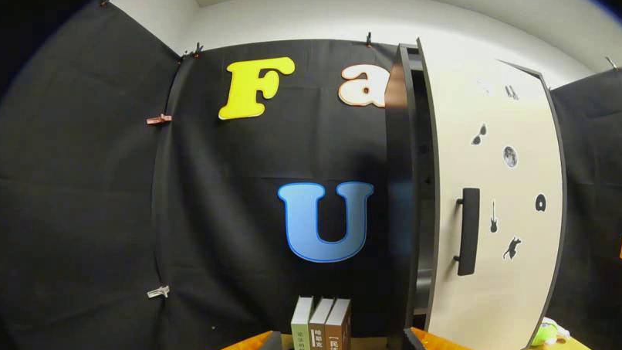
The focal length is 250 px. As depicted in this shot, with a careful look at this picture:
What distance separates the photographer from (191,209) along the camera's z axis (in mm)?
827

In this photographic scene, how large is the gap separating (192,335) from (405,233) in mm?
953

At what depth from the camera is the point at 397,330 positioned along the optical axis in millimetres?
428

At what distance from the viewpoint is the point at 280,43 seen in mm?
958

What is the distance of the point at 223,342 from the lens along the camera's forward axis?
0.734 m

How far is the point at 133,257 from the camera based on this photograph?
63.9cm

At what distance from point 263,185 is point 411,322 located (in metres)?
0.674

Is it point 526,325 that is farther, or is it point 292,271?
point 292,271

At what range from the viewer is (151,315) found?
2.012ft

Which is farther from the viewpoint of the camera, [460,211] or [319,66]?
[319,66]

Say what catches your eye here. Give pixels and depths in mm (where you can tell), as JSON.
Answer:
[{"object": "tall dark cabinet", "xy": [401, 190]}, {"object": "black bar handle", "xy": [467, 232], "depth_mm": 315}]

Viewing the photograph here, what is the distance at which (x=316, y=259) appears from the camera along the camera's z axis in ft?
2.700

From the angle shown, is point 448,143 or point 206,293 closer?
point 448,143

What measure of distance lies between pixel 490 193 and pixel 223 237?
81.5 centimetres

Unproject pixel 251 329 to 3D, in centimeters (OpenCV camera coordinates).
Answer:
(-25.8, 67.4, 77.1)

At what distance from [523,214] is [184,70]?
51.36 inches

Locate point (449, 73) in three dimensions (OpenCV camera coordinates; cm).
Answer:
(23.9, -22.2, 36.2)

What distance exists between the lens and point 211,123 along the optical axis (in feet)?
2.930
